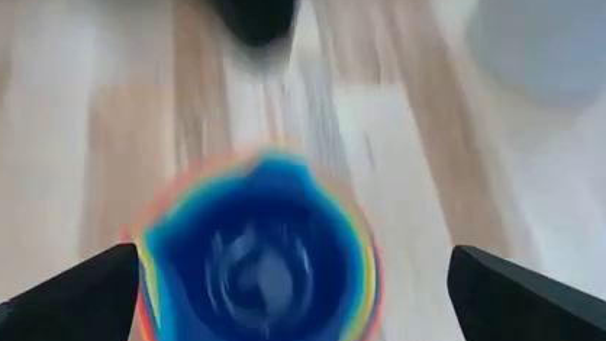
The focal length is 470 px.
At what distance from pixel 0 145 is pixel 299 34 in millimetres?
178

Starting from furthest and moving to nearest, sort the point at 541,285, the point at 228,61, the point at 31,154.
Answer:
the point at 228,61
the point at 31,154
the point at 541,285

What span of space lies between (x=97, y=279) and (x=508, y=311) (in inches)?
2.92

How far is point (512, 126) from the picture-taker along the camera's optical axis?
28.2cm

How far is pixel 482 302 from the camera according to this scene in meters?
0.096

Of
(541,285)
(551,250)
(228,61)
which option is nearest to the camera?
(541,285)

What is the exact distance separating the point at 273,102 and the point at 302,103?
0.053ft

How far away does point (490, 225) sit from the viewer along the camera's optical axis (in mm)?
246

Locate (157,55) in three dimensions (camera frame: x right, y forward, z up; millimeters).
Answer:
(-83, 265, 65)

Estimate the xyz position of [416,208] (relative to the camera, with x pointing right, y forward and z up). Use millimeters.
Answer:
(56, 244, -19)

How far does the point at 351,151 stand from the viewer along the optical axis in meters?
0.254

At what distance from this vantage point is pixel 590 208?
0.860 feet

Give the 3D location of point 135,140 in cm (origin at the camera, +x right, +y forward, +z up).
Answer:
(-8.6, 23.5, 1.6)

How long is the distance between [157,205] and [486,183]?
16.9 cm

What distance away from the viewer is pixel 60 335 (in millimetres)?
67

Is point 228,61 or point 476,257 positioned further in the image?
point 228,61

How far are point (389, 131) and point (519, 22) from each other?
0.087 meters

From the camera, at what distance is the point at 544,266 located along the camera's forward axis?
0.239 meters

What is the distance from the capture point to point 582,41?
248mm

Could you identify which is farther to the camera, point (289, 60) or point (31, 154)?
point (289, 60)

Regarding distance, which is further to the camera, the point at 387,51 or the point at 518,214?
the point at 387,51

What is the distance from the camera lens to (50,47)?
0.837 feet

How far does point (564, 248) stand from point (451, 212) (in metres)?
0.058
